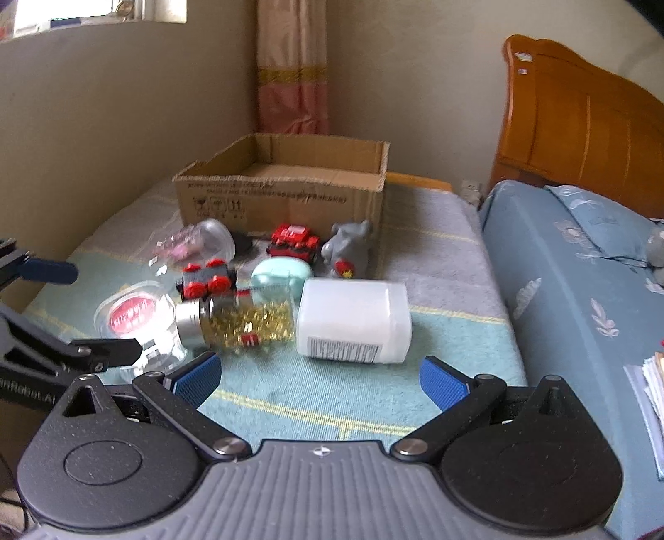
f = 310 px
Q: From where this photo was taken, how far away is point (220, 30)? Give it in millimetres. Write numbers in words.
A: six hundred six millimetres
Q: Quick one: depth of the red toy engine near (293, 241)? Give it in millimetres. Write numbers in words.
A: three hundred twenty-one millimetres
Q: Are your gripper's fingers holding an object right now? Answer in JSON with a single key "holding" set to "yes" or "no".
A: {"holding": "no"}
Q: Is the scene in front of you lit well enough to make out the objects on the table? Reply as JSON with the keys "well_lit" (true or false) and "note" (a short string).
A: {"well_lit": true, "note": "The room is evenly lit and the objects are easy to make out."}
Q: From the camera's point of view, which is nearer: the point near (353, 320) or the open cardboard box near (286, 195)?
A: the point near (353, 320)
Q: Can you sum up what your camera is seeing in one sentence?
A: My gripper is facing a cloth-covered table in a bedroom, with an open cardboard box, small toys, a jar of glitter and a white container on it, and a bed with a wooden headboard to the right.
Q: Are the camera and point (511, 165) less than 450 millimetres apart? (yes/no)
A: no
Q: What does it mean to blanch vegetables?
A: Boil them briefly, then cool in ice water.
